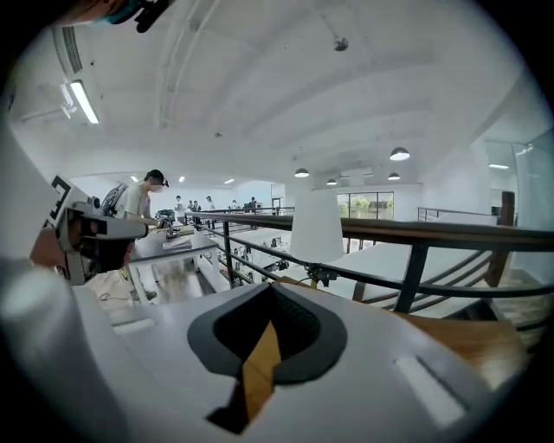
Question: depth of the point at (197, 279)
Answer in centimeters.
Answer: Roughly 178.2 centimeters.

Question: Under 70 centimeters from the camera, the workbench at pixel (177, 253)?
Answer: No

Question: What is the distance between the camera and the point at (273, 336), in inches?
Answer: Roughly 11.4 inches.

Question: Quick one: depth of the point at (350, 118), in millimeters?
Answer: The depth is 2776 millimeters.

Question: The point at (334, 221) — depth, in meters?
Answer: Roughly 0.330 meters from the viewpoint.

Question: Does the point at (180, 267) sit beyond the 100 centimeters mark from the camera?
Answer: Yes

